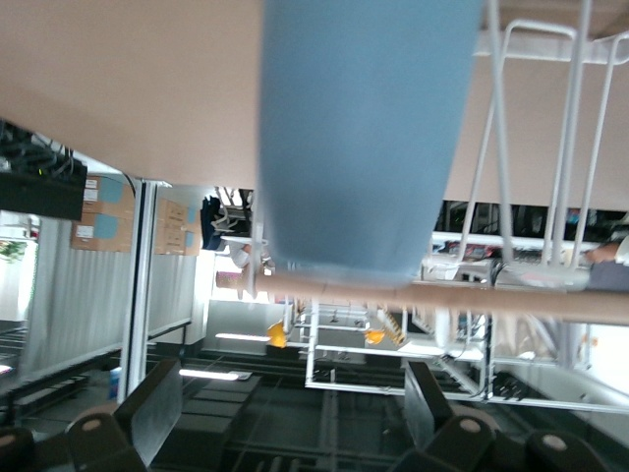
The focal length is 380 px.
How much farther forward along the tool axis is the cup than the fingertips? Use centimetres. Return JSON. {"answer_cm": 2.3}
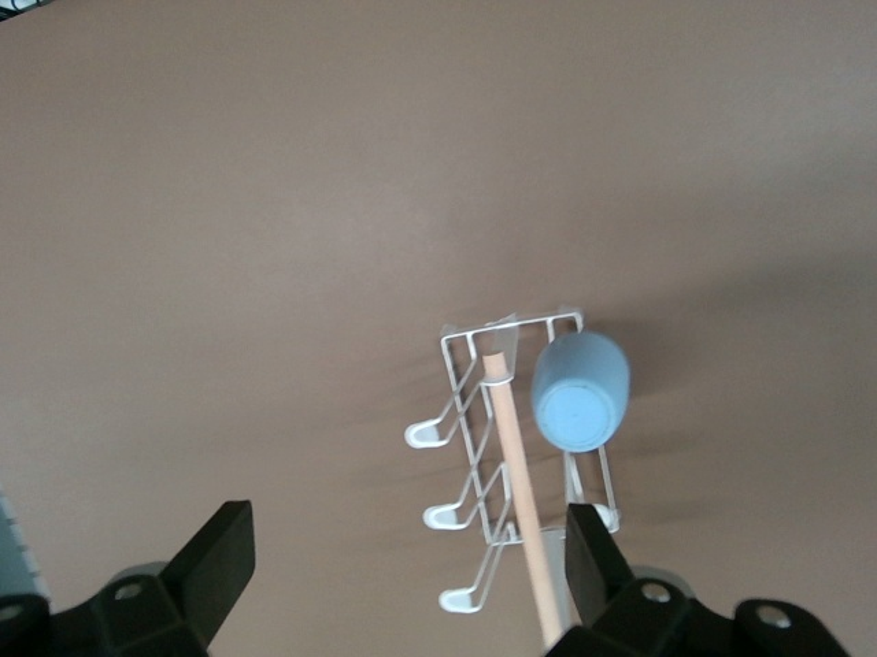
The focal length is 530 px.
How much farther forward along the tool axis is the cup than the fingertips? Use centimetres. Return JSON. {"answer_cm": 18.9}
